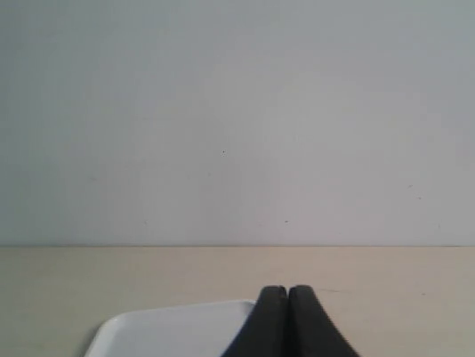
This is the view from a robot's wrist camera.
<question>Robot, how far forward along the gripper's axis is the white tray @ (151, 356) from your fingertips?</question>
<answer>approximately 29.3 centimetres</answer>
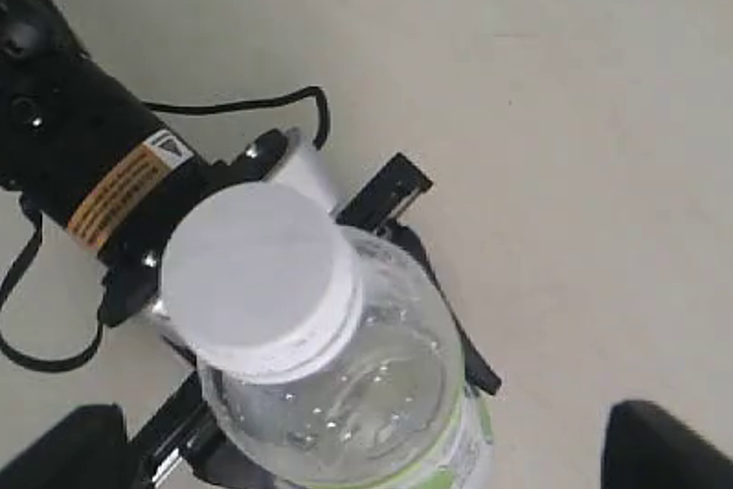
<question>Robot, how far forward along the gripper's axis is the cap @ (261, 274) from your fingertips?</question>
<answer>approximately 6.6 centimetres</answer>
